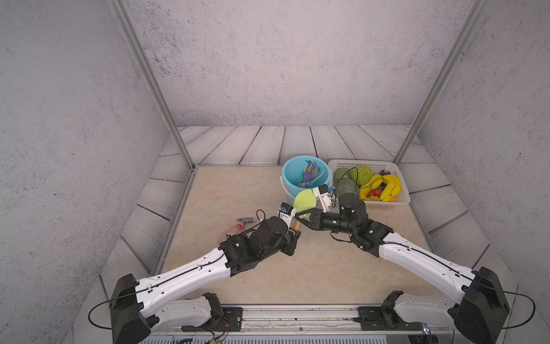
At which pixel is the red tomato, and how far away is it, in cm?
(377, 193), 99.2 cm
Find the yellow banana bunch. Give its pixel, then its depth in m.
(393, 187), 0.974 m
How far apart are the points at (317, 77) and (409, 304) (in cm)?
85.5
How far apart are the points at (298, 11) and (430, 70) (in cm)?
58.3
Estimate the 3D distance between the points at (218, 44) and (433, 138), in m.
0.987
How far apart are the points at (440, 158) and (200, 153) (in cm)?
117.0
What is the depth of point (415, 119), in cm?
104.2
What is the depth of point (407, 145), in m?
1.134
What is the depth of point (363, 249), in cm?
57.6
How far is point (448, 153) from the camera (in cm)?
88.0
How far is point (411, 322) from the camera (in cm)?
60.6
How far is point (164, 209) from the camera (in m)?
1.004
